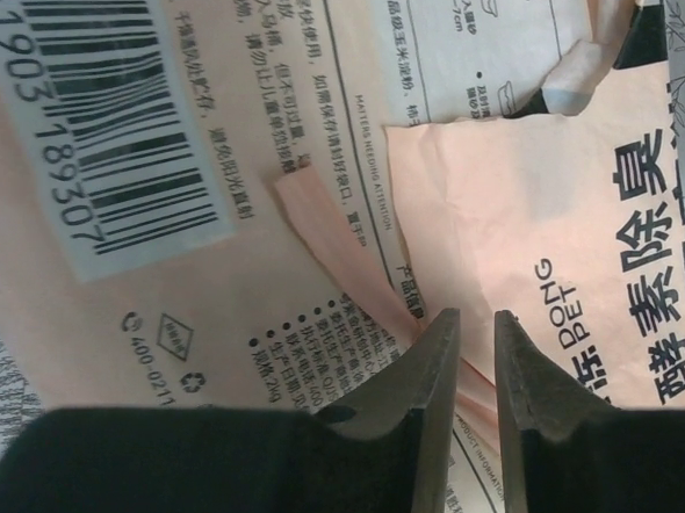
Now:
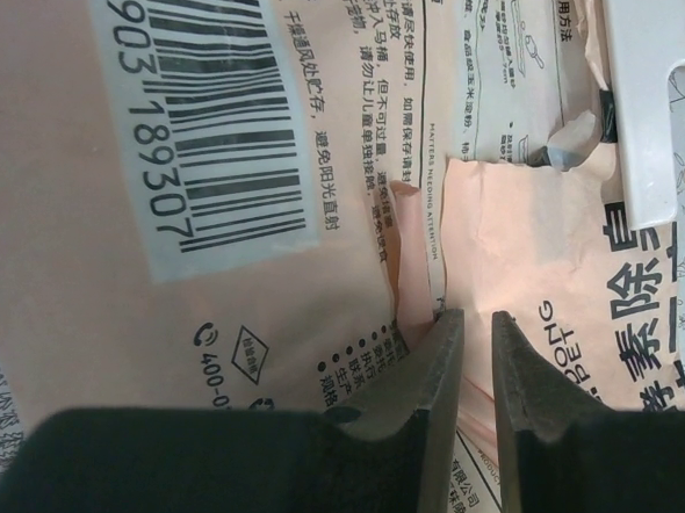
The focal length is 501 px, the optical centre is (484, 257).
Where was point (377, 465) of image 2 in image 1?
on the gripper
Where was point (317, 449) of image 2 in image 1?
on the gripper
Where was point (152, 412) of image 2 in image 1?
on the gripper
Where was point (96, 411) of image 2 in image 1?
on the gripper
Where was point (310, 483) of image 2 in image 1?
on the gripper
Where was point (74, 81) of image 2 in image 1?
out of view
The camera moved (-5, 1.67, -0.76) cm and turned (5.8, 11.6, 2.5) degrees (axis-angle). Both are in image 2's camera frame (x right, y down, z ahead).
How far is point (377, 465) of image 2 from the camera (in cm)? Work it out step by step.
Same point in image 1: it moves with the camera, so can't triangulate
Depth by eye ≈ 4.6 cm
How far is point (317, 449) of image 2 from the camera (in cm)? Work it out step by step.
Same point in image 1: it moves with the camera, so can't triangulate
Depth by eye ≈ 3.4 cm
